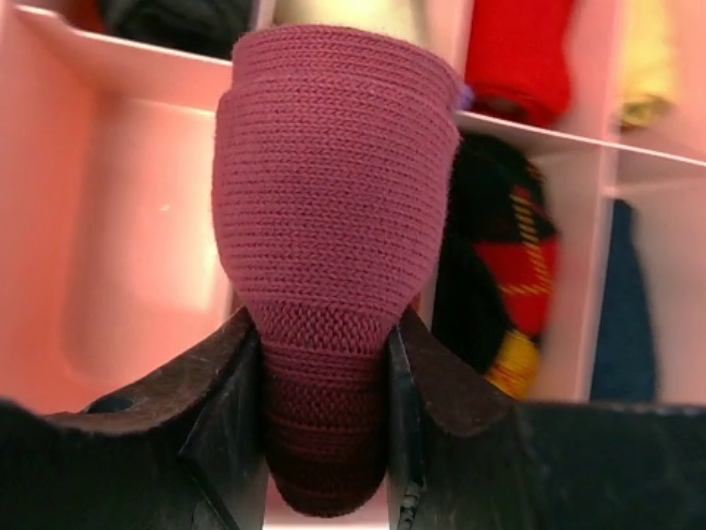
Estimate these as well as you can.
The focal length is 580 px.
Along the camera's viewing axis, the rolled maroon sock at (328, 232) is 3.9 in out.
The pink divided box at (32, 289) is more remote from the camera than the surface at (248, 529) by 3.3 in.
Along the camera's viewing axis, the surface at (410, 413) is 2.9 in out.
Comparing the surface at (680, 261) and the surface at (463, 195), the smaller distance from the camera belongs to the surface at (463, 195).
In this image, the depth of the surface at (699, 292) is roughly 8.9 in.
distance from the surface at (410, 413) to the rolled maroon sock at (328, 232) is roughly 1.5 in
